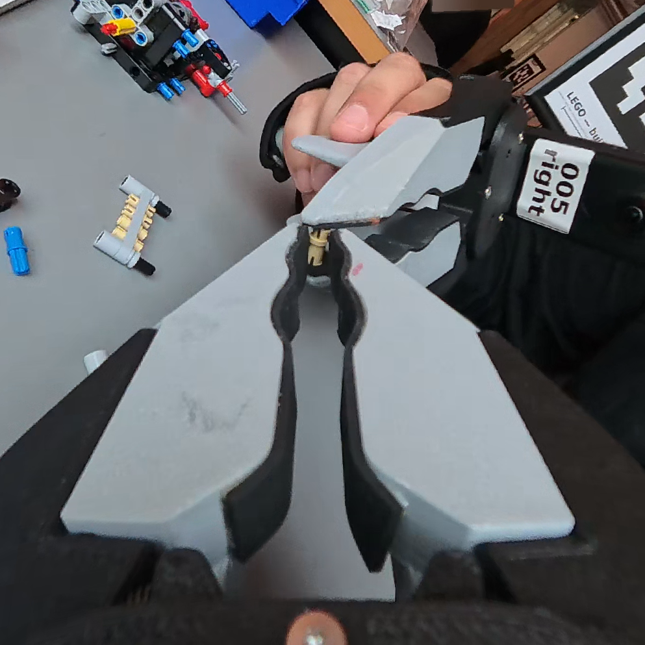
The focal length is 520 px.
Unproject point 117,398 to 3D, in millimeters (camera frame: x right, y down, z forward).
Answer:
(-32, 11, 82)

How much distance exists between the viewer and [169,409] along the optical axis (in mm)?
81

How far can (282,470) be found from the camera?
2.97 inches

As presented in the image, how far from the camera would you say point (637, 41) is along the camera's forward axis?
0.758 metres

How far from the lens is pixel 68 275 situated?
0.180 m

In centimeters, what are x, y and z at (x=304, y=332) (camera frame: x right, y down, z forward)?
(-1.0, 0.3, 28.2)

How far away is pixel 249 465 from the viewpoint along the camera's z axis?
0.239 feet

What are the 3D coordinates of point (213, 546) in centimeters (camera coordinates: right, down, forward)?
(-1.4, 2.9, 7.1)

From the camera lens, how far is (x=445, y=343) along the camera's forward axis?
0.093m

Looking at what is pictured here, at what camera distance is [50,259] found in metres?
0.177

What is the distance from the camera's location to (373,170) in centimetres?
15.3

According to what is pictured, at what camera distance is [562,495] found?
70 mm
